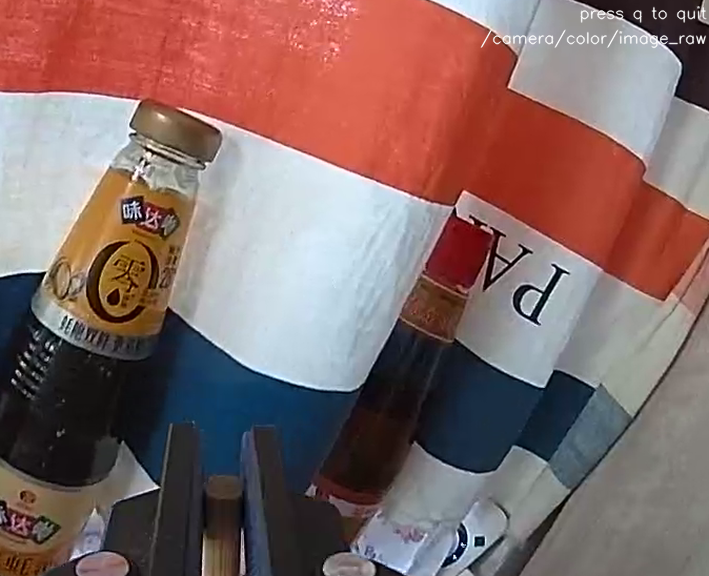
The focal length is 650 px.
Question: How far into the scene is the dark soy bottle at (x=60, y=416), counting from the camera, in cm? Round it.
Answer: about 21 cm

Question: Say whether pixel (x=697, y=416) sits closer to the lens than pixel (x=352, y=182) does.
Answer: no

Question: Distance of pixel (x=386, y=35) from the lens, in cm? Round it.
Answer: about 20 cm

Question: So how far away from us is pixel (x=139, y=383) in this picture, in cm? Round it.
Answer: about 24 cm

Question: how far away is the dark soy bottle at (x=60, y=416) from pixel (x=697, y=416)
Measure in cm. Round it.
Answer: about 37 cm

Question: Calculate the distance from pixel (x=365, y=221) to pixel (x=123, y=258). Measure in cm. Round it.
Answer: about 8 cm

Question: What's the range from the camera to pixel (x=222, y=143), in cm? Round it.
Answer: about 23 cm

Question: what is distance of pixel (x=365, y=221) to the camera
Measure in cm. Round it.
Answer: about 21 cm

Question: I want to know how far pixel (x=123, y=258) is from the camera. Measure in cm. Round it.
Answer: about 21 cm

